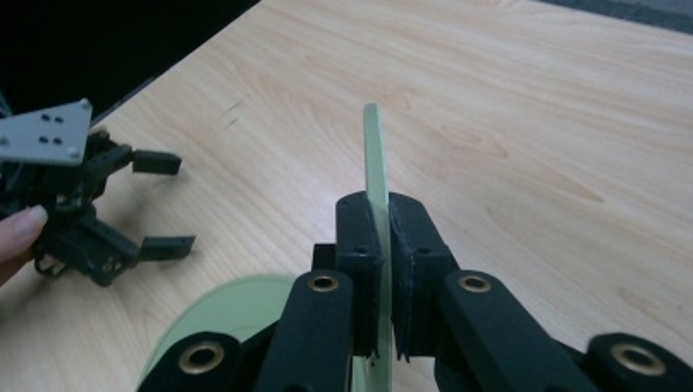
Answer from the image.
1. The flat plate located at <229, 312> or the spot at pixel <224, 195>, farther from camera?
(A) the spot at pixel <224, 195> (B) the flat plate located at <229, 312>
(A)
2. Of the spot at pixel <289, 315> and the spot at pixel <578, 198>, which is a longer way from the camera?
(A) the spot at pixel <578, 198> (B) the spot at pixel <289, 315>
(A)
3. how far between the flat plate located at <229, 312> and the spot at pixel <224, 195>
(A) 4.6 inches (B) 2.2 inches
(A)
